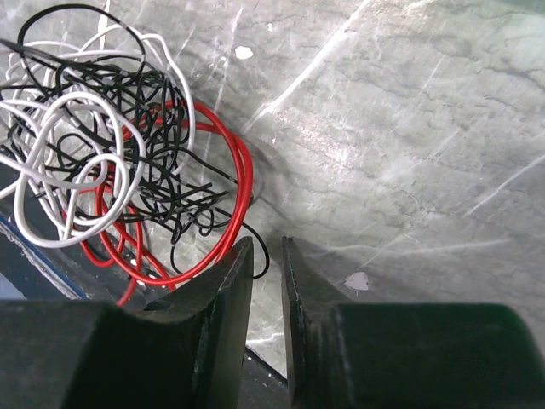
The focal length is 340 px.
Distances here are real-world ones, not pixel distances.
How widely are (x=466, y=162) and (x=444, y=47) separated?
38mm

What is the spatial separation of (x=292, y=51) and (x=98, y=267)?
0.623ft

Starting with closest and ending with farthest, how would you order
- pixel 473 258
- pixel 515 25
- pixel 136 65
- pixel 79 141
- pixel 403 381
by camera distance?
1. pixel 403 381
2. pixel 515 25
3. pixel 473 258
4. pixel 136 65
5. pixel 79 141

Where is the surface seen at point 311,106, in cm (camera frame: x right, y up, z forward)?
(1.2, 3.8, 13.1)

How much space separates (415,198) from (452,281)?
3.4 centimetres

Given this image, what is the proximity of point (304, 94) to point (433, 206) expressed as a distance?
6.4 cm

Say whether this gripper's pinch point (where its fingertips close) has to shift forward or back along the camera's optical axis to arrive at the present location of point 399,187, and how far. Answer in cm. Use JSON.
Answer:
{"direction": "back", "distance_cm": 2.6}

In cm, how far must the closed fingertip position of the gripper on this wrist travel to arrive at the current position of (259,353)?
6.7

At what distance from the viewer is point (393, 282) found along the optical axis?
13.3 centimetres

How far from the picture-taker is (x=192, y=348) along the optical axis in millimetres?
61

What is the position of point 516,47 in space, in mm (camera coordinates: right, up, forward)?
(70, 46, 98)

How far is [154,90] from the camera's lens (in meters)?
0.149

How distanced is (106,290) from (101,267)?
0.027 meters

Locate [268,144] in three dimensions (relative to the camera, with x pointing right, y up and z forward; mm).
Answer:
(-5, 25, 144)

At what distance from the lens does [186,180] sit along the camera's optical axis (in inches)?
6.71

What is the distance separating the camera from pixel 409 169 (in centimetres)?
12.0

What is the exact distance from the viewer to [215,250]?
0.142 m

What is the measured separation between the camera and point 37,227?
0.251 metres

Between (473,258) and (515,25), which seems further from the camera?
(473,258)

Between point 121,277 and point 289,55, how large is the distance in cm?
17.3

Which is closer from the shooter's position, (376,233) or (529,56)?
(529,56)

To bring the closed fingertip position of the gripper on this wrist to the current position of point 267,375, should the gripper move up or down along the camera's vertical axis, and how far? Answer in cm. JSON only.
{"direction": "down", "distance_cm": 7.3}

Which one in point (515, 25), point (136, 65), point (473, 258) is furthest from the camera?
point (136, 65)

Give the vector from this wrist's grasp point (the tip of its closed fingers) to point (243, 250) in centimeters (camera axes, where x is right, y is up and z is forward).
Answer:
(-0.8, 0.0, -2.1)

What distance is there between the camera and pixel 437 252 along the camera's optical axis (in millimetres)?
122

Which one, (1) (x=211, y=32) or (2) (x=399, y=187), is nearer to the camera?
(2) (x=399, y=187)

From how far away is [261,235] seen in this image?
0.516 ft
